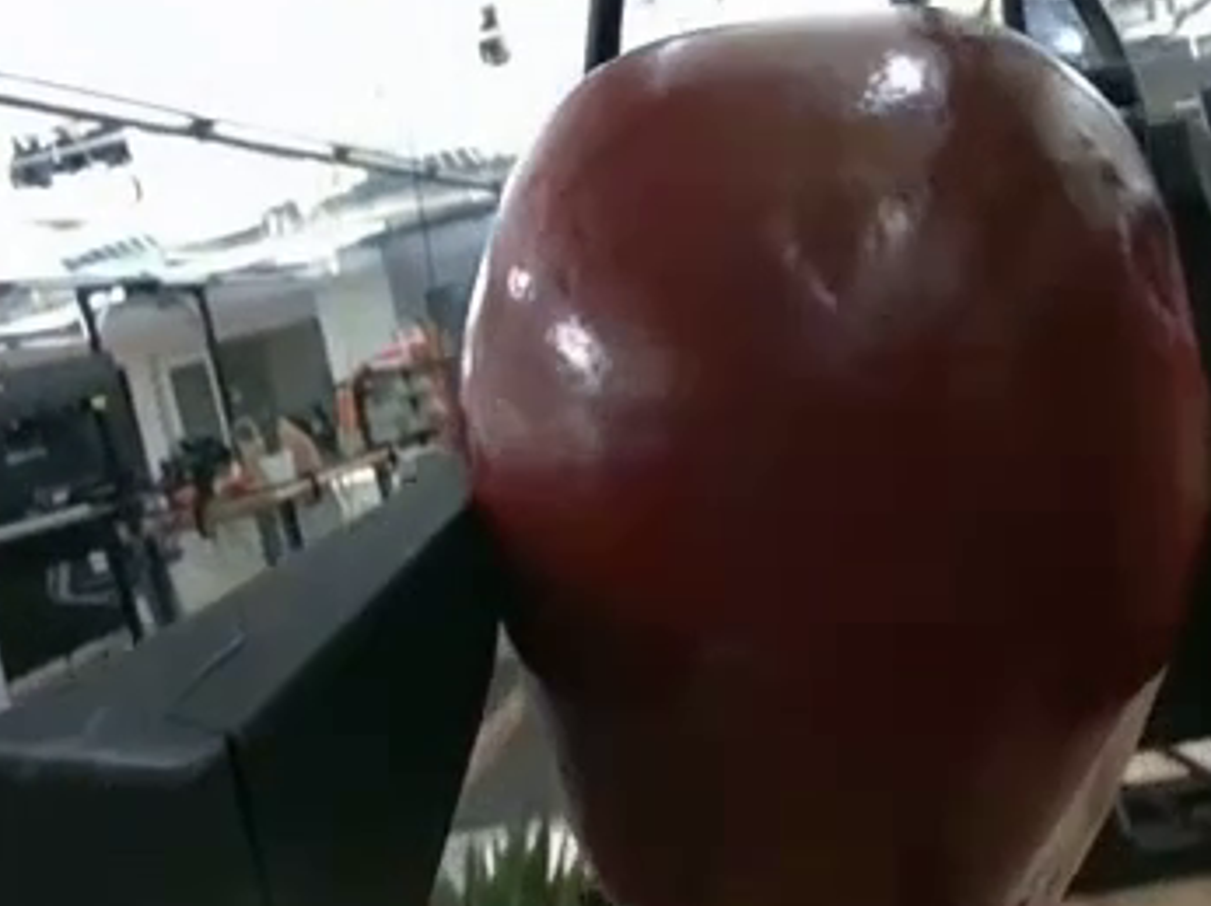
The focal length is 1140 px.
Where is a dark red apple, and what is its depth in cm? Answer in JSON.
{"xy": [838, 404], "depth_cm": 8.2}
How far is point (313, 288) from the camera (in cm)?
495.1
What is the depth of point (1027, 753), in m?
0.087
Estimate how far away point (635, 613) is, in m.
0.086
